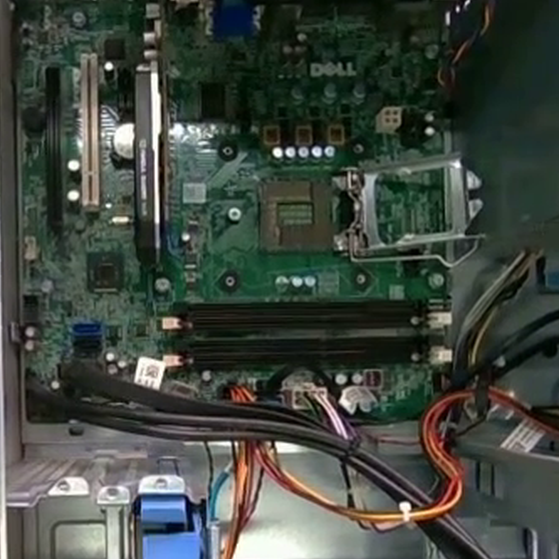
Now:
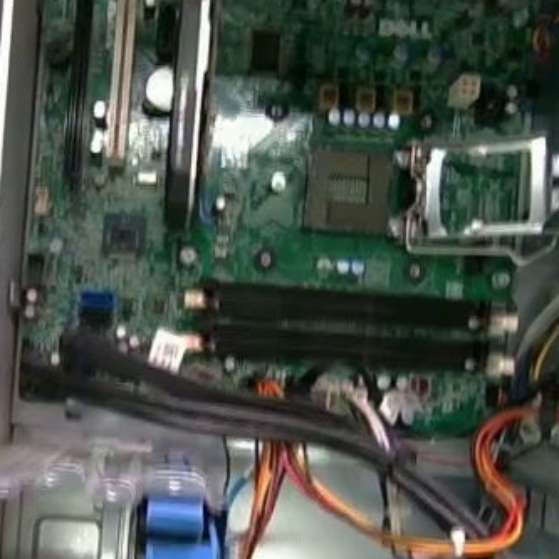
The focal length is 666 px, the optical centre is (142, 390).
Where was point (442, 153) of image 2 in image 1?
[373, 175]
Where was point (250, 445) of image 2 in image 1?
[228, 445]
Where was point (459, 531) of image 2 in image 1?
[406, 501]
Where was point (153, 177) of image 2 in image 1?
[125, 218]
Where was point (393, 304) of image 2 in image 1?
[344, 310]
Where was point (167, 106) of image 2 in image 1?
[131, 157]
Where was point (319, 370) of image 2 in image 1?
[285, 373]
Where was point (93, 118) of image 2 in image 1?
[68, 171]
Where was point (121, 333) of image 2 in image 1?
[110, 357]
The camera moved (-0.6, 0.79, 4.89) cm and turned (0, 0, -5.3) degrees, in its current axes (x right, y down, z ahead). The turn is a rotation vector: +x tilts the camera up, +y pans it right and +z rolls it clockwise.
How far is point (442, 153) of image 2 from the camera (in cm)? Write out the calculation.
Same point in image 1: (373, 175)
Lens distortion: small
Corrected for the turn = (373, 175) rotated by (0, 0, 5.3) degrees = (392, 197)
Shift in x = 392 - 442 = -50 px
Pixels from centre = 392 - 142 = 250 px
Depth = (focal length × move right - pixels from centre × move ahead) / shift = (666 × (-0.6) - 250 × 4.89) / (-50) = (-399.6 - 1222.5) / (-50) = -1622.1 / (-50) = 32.4 cm
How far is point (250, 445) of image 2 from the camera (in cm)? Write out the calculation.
Same point in image 1: (228, 445)
Lens distortion: small
Corrected for the turn = (228, 445) rotated by (0, 0, 5.3) degrees = (223, 453)
Shift in x = 223 - 250 = -27 px
Pixels from centre = 223 - 142 = 81 px
Depth = (focal length × move right - pixels from centre × move ahead) / shift = (666 × (-0.6) - 81 × 4.89) / (-27) = (-399.6 - 396.09) / (-27) = -795.69 / (-27) = 29.5 cm
